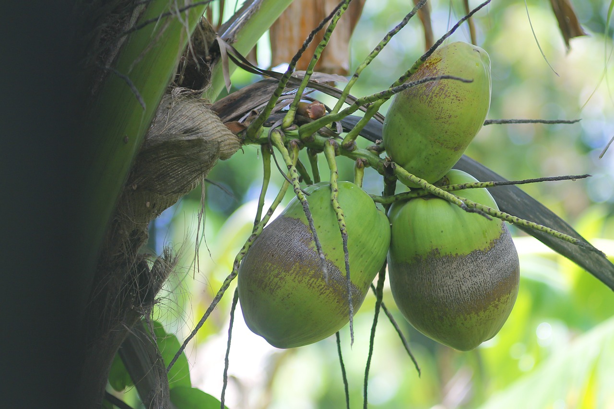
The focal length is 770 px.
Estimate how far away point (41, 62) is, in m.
0.77
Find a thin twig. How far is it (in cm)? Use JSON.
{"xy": [341, 224], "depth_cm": 89.2}
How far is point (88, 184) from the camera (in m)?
0.85
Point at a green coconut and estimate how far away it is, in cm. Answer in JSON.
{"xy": [452, 268], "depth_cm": 99.0}
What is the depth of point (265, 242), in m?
0.98
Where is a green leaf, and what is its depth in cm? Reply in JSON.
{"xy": [168, 355], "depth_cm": 122.3}
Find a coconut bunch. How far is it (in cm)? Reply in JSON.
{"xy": [412, 234], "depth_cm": 100.6}
